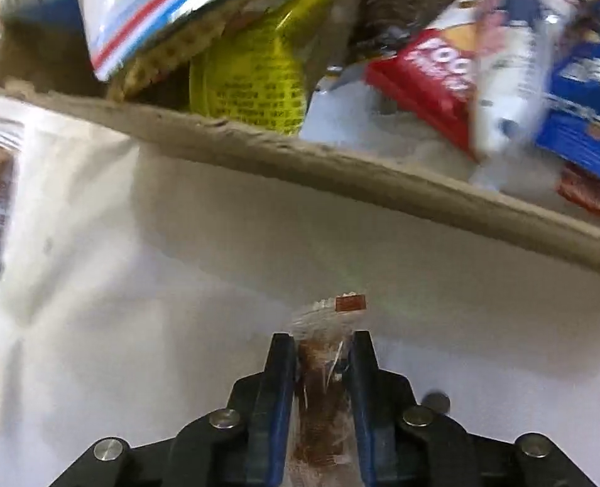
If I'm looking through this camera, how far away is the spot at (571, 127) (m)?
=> 0.088
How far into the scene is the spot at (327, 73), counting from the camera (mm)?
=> 137
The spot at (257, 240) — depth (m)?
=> 0.155
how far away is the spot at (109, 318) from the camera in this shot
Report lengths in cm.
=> 16.3
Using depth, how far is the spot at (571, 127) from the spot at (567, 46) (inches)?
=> 1.2
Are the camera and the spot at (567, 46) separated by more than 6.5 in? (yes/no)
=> no
